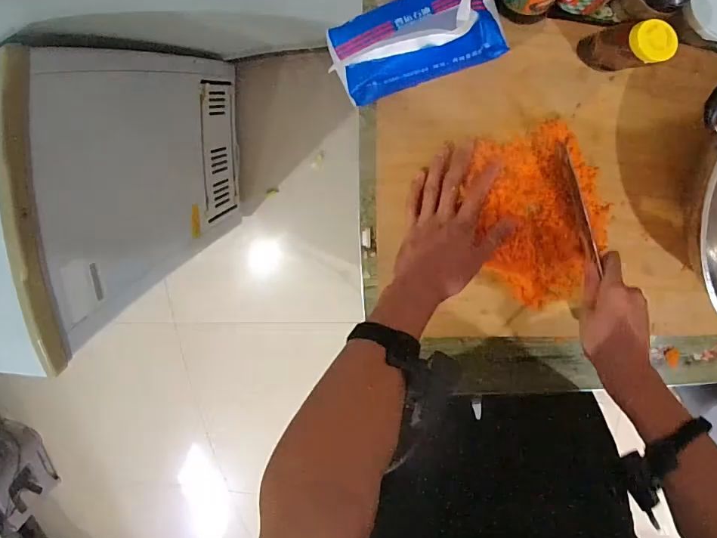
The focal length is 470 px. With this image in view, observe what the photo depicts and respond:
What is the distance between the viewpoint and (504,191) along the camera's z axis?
19.90 inches

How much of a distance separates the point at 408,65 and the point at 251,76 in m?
0.975

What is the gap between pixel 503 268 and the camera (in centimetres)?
53.7

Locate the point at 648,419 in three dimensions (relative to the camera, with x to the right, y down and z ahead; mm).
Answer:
(281, 149, 376)

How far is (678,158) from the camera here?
46.3cm

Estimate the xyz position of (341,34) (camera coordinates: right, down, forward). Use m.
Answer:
(-0.033, -0.243, 0.446)

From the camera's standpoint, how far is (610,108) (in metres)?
0.475

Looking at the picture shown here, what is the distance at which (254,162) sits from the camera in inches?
53.90

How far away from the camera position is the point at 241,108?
4.312 feet

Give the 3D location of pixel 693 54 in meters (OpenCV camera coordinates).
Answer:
(0.391, -0.290, 0.426)

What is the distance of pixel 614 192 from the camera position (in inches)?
20.03

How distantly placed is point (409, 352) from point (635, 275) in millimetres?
361

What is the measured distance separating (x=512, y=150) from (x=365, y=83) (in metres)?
0.188

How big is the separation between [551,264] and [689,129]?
0.841 feet

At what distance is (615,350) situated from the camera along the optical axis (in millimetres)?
428

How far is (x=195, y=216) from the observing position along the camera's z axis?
1.136 m
